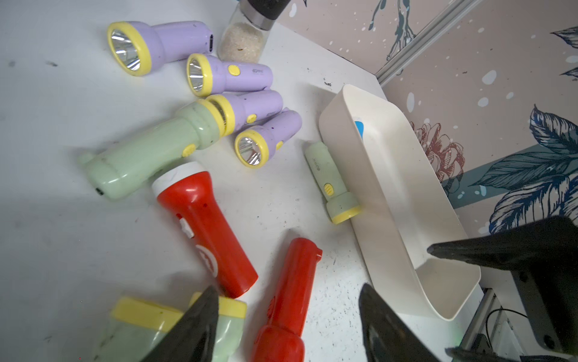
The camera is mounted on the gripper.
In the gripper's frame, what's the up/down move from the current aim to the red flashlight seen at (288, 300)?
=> down 96 millimeters
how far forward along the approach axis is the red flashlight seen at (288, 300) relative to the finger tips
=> roughly 59 millimeters
